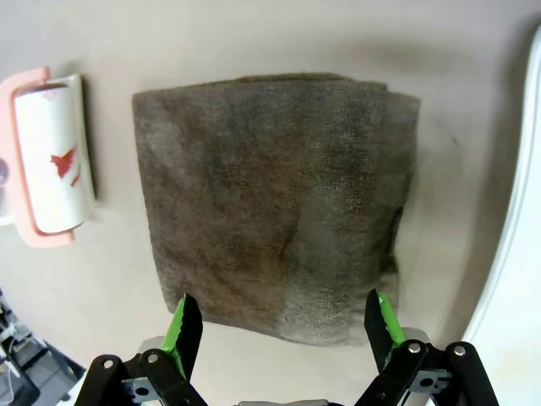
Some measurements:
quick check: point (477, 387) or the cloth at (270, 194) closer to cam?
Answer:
point (477, 387)
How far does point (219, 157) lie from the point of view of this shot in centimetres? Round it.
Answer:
17
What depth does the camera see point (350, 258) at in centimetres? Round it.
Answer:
16
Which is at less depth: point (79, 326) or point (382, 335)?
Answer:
point (382, 335)
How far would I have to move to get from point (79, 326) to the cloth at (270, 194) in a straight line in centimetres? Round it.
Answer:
36
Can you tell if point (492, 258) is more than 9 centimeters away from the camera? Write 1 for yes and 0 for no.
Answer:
1
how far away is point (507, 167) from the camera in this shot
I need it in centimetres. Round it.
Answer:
13
